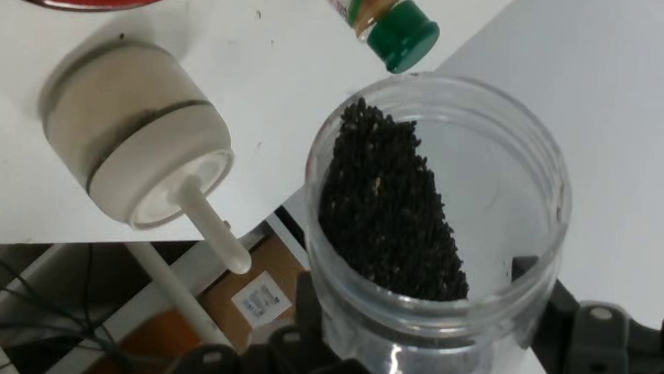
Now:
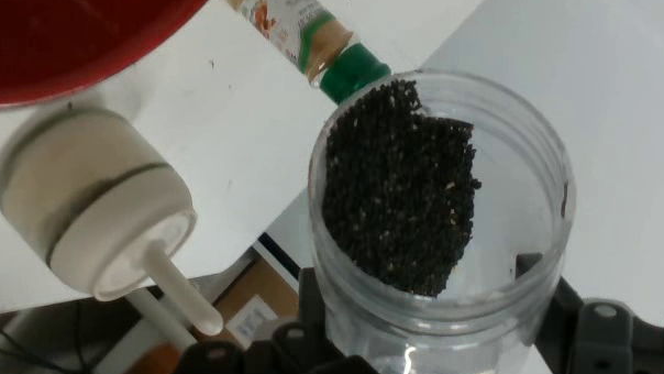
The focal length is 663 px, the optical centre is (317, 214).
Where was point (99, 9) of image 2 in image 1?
out of view
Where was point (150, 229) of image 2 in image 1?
[188, 163]
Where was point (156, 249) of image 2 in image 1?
[193, 185]
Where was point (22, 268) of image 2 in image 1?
[54, 201]
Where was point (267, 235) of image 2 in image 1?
[284, 209]
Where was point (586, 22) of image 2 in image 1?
[623, 25]
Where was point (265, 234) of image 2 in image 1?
[282, 207]
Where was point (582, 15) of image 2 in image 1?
[619, 18]
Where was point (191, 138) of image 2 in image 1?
[229, 90]
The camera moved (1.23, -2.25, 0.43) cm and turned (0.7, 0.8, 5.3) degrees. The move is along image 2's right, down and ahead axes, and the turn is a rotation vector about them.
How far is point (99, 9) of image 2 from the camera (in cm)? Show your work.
Same point in image 1: out of view, so can't triangulate
Estimated depth: about 23.8 cm
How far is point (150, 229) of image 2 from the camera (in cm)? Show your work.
Same point in image 1: (188, 163)
Lens distortion: small
With the camera's turn undone = (188, 163) rotated by (-0.7, -0.8, -5.3) degrees = (175, 184)
Parallax in y = 184 - 229 = -45 px
Pixels from centre = 184 - 214 = -30 px
Depth = (focal length * move down - pixels from centre * move ahead) / parallax = (663 * (-2.25) - (-30) * 0.43) / (-45) = (-1491.75 - (-12.9)) / (-45) = -1478.85 / (-45) = 32.9 cm
